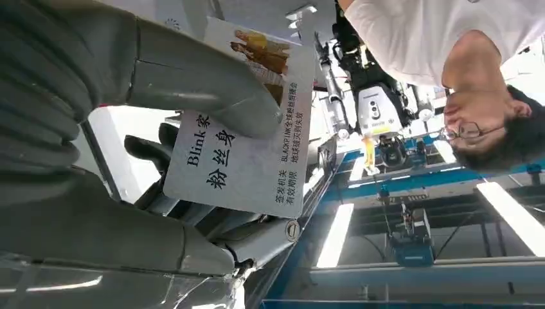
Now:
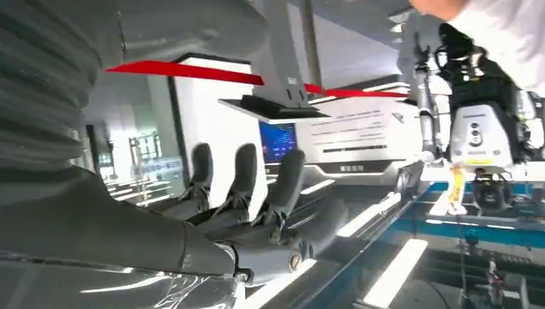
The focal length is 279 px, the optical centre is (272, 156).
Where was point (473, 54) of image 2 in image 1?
[361, 46]
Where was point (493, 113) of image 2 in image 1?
[383, 92]
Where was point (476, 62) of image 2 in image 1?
[364, 52]
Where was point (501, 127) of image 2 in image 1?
[390, 101]
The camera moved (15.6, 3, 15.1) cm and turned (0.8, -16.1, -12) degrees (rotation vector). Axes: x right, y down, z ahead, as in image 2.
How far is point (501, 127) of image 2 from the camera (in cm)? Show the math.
Match in image 1: (390, 101)
Lens distortion: small
Corrected for the turn = (390, 101) rotated by (-0.8, 16.1, 12) degrees = (508, 135)
Shift in y = 135 - 127 = 8 px, too small to triangulate
Estimated depth ≈ 142.2 cm
